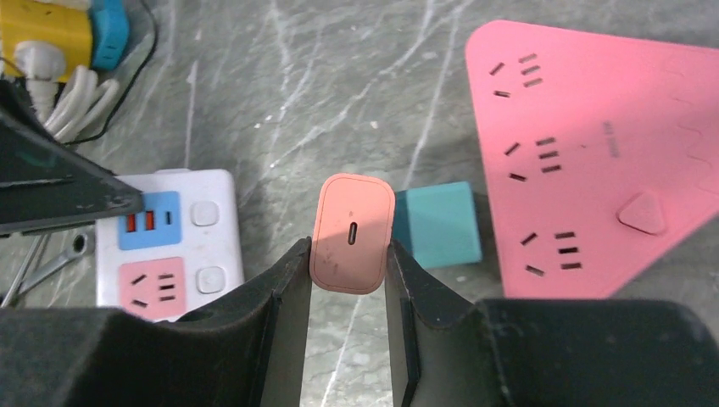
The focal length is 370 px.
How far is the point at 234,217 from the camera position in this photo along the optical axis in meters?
0.238

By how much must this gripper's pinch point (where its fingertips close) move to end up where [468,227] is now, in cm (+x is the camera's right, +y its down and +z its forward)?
(5.5, -0.6, 2.7)

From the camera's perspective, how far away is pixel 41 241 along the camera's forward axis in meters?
0.349

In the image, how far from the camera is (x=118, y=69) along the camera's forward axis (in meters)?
0.350

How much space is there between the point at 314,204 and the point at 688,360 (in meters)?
0.219

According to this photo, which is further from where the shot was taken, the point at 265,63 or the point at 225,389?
the point at 265,63

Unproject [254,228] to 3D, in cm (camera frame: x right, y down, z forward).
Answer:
(-7.8, 1.9, 25.7)

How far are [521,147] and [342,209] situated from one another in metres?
0.091

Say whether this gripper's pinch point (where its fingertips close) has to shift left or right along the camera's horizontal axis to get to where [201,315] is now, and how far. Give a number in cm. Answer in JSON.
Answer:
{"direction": "left", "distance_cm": 2.8}

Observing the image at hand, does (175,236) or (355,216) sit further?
(175,236)

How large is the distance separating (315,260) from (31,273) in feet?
1.230

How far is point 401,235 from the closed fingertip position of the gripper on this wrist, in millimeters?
45

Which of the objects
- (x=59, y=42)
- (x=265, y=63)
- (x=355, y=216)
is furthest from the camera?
(x=59, y=42)

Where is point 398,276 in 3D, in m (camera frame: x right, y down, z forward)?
(0.009, 0.021, 0.103)

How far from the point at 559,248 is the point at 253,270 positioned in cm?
18.8

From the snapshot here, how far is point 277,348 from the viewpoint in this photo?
8.8cm

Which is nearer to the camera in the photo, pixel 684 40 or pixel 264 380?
pixel 264 380

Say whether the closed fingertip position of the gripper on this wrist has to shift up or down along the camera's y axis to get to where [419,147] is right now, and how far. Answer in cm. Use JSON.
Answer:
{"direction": "up", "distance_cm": 5.1}

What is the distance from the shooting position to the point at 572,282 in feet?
0.488

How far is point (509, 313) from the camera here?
0.034 metres

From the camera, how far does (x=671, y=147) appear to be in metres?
0.137

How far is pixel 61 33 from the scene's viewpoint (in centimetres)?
31.3

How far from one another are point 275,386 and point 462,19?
0.730ft

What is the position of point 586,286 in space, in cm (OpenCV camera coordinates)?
(8.8, 3.4, 14.6)

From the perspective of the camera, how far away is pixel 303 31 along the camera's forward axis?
272mm

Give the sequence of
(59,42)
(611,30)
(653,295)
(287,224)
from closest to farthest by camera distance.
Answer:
1. (653,295)
2. (611,30)
3. (287,224)
4. (59,42)

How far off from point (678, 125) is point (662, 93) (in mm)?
14
